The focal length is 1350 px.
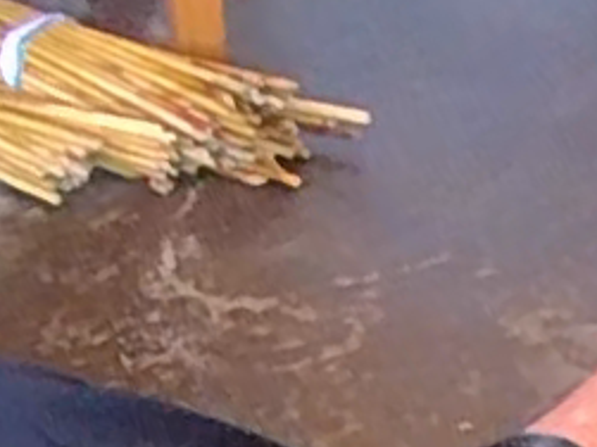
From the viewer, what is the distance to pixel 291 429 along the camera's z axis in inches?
39.67

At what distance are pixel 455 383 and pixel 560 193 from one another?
0.892ft

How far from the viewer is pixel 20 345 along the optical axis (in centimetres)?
107.4

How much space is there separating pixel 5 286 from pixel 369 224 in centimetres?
31.8

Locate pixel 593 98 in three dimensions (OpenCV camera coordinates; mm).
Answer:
(285, -121, 1345)

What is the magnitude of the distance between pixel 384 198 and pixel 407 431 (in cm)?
27.8

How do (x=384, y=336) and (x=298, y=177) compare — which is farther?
(x=298, y=177)

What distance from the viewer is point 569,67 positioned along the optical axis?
1.399 meters

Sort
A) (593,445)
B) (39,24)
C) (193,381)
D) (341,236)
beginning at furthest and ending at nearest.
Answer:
1. (39,24)
2. (341,236)
3. (193,381)
4. (593,445)

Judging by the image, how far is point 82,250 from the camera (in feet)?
3.813

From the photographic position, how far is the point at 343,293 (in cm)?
111.6

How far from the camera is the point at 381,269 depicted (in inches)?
44.37

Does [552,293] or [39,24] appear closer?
[552,293]

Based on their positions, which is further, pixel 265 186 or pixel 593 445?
pixel 265 186

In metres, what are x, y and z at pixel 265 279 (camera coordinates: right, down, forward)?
(-0.028, 0.047, 1.128)

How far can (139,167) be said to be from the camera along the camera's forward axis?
3.974 feet

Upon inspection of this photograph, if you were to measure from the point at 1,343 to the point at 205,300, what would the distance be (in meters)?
0.171

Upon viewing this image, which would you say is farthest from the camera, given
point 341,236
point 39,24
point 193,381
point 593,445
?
point 39,24

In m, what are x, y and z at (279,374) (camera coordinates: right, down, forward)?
(-0.015, 0.117, 1.049)

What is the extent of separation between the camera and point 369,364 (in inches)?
41.39

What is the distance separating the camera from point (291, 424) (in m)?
1.008

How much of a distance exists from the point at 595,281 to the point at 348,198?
225mm

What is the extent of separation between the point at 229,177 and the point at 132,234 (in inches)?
4.30
